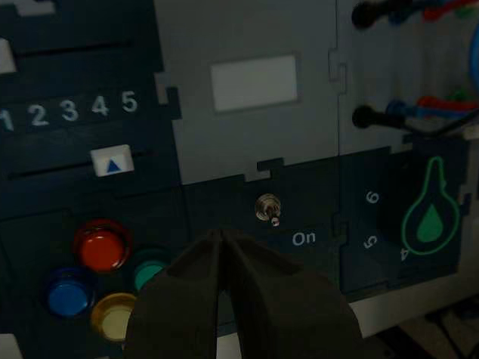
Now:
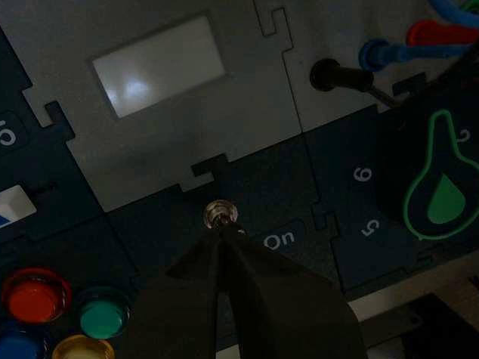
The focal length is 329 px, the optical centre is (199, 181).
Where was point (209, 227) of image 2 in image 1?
[258, 215]
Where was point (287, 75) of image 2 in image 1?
[337, 111]
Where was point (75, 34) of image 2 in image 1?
[206, 44]
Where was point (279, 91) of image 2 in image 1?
[330, 120]
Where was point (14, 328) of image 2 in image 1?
[73, 274]
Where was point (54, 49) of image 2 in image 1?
[189, 50]
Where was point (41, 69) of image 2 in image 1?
[174, 61]
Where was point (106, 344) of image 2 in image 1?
hidden
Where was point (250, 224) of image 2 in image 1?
[284, 220]
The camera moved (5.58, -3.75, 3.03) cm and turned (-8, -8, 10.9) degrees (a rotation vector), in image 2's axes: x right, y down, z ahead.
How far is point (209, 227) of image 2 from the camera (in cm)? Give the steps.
Same point in image 1: (258, 215)
Lens distortion: small
Corrected for the turn = (258, 215) rotated by (8, 8, -10.9) degrees = (308, 153)
Disparity in x = 308 − 209 = 99 px
Pixels from centre = 308 − 199 = 109 px
Depth = (focal length × move right − pixels from centre × move ahead) / disparity = (329 × 5.58 − 109 × 3.03) / 99 = (1835.82 − 330.27) / 99 = 1505.55 / 99 = 15.2 cm
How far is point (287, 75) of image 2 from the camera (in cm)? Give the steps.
Same point in image 1: (337, 111)
Lens distortion: small
Corrected for the turn = (337, 111) rotated by (8, 8, -10.9) degrees = (380, 21)
Disparity in x = 380 − 287 = 93 px
Pixels from centre = 380 − 199 = 181 px
Depth = (focal length × move right − pixels from centre × move ahead) / disparity = (329 × 5.58 − 181 × 3.03) / 93 = (1835.82 − 548.43) / 93 = 1287.39 / 93 = 13.8 cm
